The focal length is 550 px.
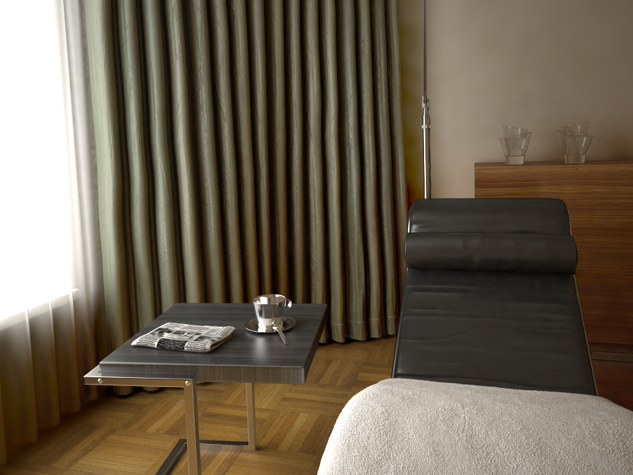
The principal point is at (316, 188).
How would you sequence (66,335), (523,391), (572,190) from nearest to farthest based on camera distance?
(523,391) < (66,335) < (572,190)

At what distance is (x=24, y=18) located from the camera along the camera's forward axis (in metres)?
1.87

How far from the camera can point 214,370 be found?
1.32m

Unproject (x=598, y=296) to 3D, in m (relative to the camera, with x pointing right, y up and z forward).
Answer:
(1.28, -0.49, 2.47)

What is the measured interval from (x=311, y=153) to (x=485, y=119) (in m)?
1.00

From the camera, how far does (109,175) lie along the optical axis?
7.20ft

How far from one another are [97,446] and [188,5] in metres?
1.75

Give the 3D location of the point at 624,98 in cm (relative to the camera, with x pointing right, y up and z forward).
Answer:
(155, 46, 276)

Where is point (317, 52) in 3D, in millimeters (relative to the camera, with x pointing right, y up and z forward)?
(4, 651, 2627)

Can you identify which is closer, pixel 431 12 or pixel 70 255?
pixel 70 255

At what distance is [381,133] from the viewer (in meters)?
2.81

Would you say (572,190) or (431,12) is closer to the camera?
(572,190)

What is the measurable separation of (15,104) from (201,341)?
112cm

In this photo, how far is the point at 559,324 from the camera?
1.70 metres

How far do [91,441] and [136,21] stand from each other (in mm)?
1597

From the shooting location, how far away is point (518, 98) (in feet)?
9.50

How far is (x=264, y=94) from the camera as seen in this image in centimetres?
250

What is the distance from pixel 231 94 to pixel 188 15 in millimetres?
382

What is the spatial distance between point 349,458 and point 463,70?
2.40 m

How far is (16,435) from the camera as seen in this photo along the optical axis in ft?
6.18

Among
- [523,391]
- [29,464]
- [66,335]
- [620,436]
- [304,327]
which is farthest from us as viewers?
[66,335]

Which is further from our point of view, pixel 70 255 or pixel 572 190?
pixel 572 190

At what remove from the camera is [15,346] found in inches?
73.3
